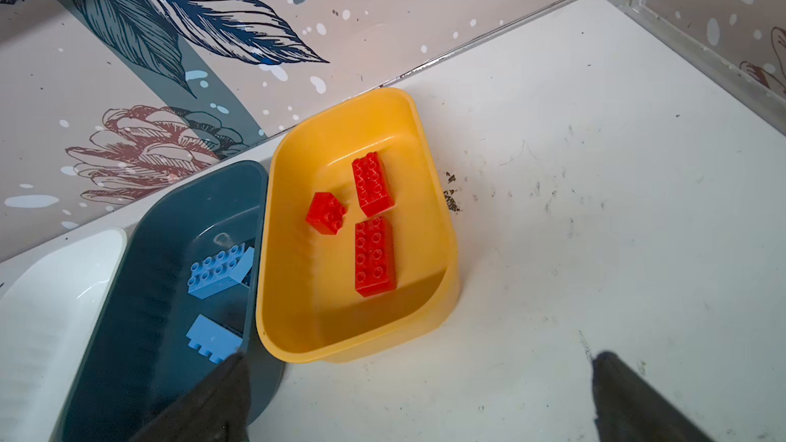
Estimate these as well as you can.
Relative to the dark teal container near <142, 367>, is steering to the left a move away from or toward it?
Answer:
toward
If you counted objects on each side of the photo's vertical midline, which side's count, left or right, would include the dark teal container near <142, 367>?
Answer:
left
